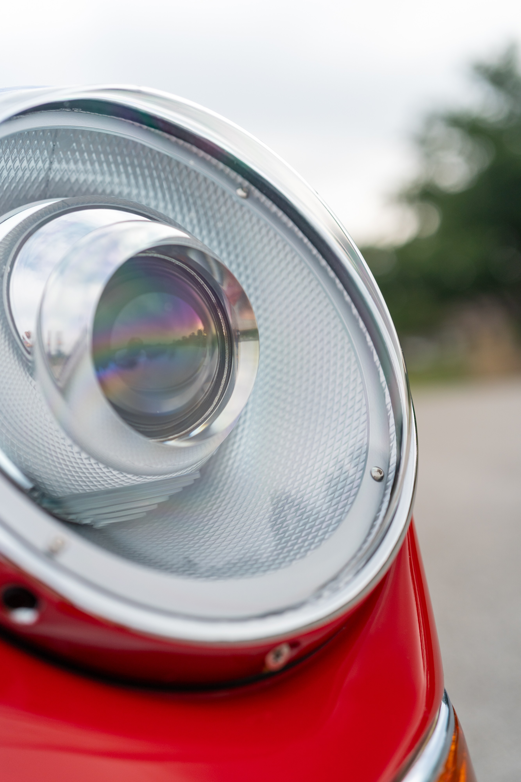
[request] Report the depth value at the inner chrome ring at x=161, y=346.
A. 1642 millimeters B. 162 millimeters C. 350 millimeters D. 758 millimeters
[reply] C
